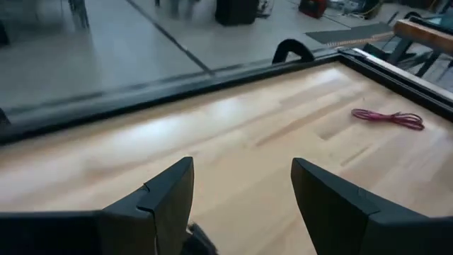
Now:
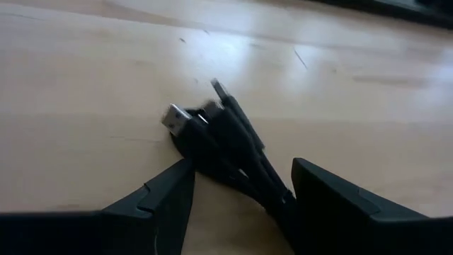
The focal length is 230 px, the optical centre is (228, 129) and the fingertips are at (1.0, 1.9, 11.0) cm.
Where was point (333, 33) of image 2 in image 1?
[236, 113]
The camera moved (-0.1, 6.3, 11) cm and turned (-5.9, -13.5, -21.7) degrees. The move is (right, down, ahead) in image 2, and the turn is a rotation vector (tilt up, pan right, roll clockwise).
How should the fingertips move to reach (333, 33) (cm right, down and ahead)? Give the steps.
Match in image 1: (236, 113)
Lens distortion: small
Corrected for the turn = (236, 113) rotated by (5.9, 13.5, 21.7) degrees = (301, 103)
Parallax in y = 103 − 33 = 70 px
Pixels from centre = 103 − 129 = -26 px
Depth = (focal length × move down − pixels from centre × move ahead) ÷ parallax = (230 × 6.3 − (-26) × 11) ÷ 70 = (1449 − (-286)) ÷ 70 = 1735 ÷ 70 = 24.8 cm
Right of the camera ≈ 11.5 cm
Down from the camera ≈ -10.5 cm
Offset = (right, down, depth) − fingertips = (11.5, -10.5, 24.8) − (1.0, 1.9, 11.0) = (10.5, -12.4, 13.8) cm
Between the fingers? no
